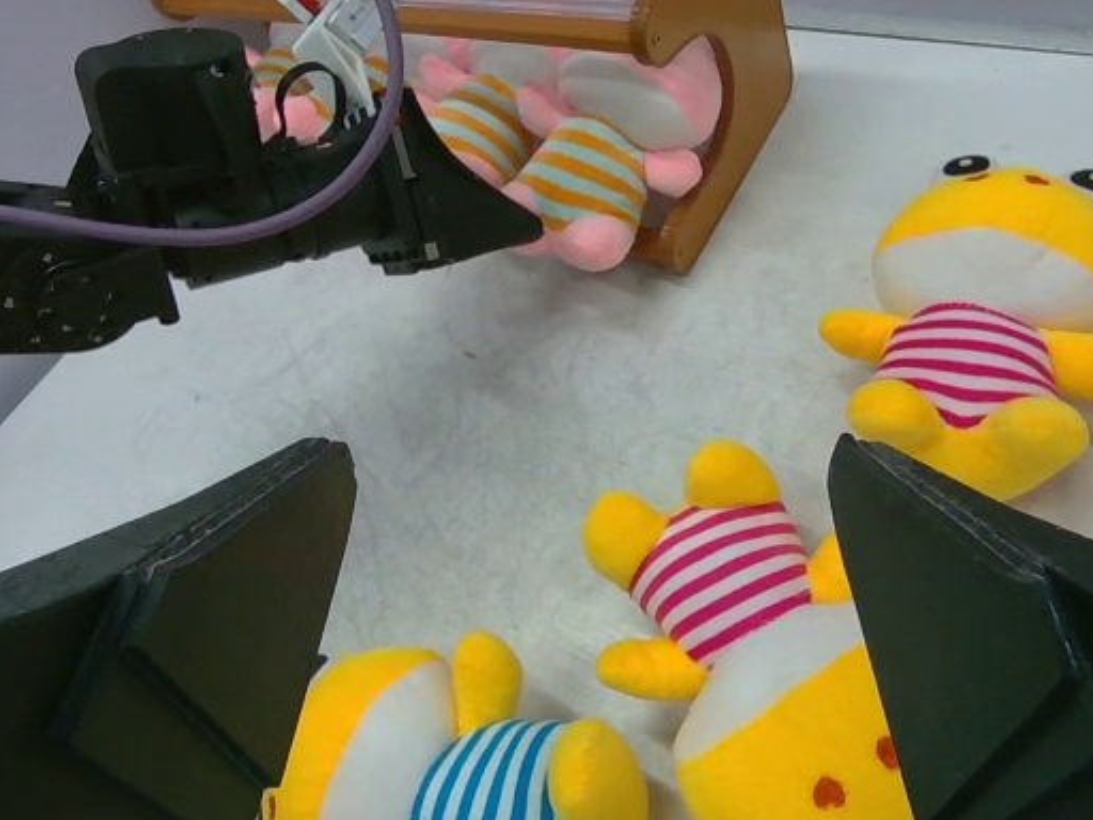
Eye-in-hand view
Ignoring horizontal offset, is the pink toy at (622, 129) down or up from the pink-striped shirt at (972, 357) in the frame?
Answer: up
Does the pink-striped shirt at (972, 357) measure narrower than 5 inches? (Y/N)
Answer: Y
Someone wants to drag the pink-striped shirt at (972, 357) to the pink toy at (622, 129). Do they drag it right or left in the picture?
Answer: left
